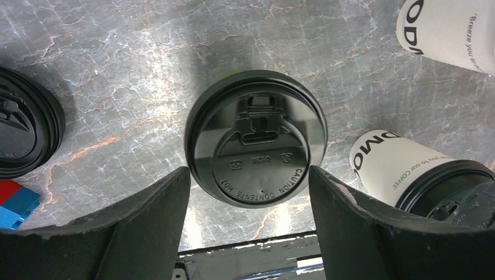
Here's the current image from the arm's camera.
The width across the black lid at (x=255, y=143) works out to 8 centimeters.
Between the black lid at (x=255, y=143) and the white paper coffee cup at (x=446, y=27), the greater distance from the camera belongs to the white paper coffee cup.
